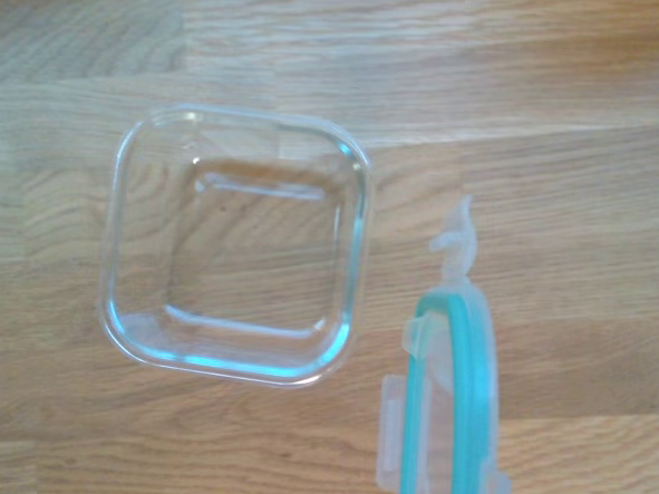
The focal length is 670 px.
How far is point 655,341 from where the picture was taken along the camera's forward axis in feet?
1.174

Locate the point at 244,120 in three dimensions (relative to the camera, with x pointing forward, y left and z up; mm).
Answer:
(382, 48, 72)

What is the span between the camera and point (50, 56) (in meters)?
0.392

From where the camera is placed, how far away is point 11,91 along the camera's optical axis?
15.47 inches

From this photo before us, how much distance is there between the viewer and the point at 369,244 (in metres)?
0.372

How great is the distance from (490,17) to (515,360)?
0.190 meters

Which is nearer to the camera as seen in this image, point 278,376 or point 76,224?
point 278,376

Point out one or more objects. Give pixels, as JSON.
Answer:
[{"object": "lid", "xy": [447, 420]}]

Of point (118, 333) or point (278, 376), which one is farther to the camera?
point (118, 333)

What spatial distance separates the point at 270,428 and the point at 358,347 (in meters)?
0.067

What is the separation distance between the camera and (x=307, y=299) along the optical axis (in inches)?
14.69

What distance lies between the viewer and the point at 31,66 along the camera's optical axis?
1.289 feet

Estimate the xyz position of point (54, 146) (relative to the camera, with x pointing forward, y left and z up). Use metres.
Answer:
(0.389, 0.159, 0.058)

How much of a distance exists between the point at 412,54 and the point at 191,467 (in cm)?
26.2

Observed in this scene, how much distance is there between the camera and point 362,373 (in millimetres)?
369

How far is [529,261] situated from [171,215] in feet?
0.661

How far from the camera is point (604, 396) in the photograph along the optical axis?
1.175ft

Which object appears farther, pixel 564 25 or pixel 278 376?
pixel 564 25
